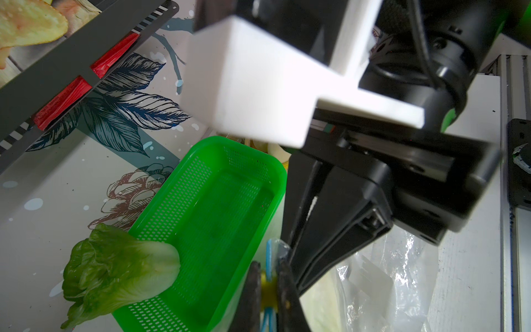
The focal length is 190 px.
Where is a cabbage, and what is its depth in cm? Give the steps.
Position in the image: (120, 270)
Endpoints: (95, 228), (125, 305)
Apparent size = sqrt((125 - 95)^2 + (305 - 228)^2) = 83 px
Physical size: about 13.3 cm
Distance = focal length * physical size / apparent size = 190 * 13.3 / 83 = 30.4 cm
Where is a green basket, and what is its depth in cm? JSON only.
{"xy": [209, 212], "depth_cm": 48.1}
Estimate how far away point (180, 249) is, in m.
0.451
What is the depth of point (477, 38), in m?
0.094
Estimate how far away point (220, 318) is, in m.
0.287
